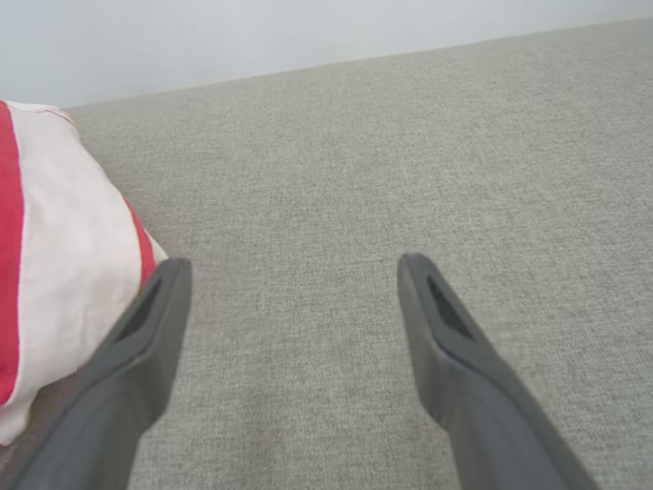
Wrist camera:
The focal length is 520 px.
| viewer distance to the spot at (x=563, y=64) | 12.8 inches |
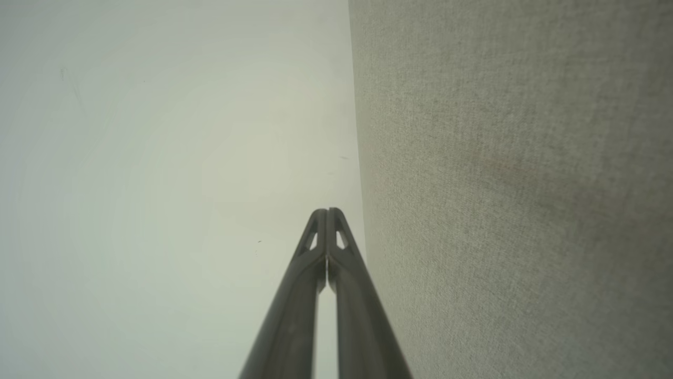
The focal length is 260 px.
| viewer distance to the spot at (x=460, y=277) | 6.5 inches |
